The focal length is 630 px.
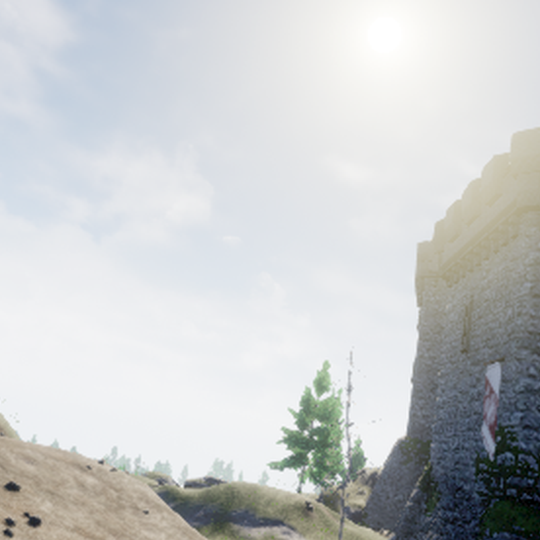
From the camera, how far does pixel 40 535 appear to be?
12.9 m

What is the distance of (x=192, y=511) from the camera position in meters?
32.8

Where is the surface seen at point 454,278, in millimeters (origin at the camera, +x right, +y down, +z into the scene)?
(9778, 544, 32497)

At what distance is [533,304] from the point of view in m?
23.2

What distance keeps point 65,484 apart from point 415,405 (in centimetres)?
3903

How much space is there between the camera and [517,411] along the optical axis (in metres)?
22.2

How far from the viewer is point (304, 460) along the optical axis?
151 ft

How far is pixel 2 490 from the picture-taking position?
48.1 ft

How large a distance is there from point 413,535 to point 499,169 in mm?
17104

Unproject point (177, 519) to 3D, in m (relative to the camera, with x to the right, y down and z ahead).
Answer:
(-2.69, 7.37, 18.25)

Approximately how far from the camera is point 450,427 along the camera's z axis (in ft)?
93.5

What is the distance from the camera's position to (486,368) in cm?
2560

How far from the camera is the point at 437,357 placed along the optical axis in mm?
52081

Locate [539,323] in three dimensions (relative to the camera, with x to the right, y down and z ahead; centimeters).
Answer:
(1016, 208, 2304)
